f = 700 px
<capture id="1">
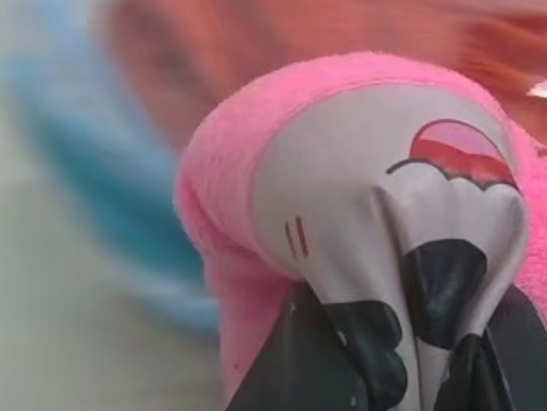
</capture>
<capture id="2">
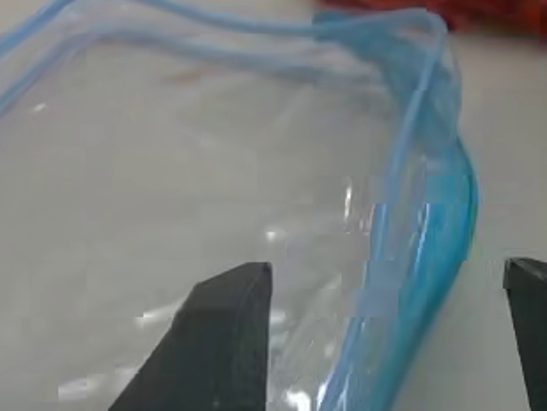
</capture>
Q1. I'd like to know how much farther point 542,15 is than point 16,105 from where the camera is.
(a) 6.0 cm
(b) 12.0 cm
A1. a

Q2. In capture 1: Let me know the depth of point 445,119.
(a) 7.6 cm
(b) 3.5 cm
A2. a

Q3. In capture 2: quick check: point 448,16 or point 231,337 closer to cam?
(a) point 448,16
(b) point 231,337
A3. b

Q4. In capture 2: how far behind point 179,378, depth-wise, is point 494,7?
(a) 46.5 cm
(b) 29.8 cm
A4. b

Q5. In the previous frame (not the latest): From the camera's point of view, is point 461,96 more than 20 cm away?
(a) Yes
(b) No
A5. b

